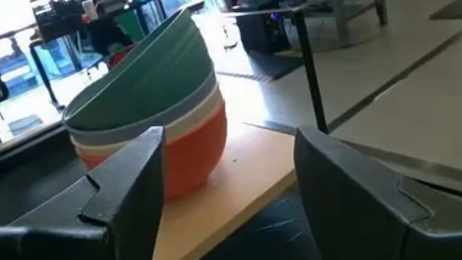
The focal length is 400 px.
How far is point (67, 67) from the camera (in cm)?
465.9
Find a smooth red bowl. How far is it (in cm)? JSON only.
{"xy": [195, 151], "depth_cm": 34.6}
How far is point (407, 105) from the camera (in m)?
2.37
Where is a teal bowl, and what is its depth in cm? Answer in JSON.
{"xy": [164, 68], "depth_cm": 31.3}
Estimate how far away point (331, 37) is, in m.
4.15
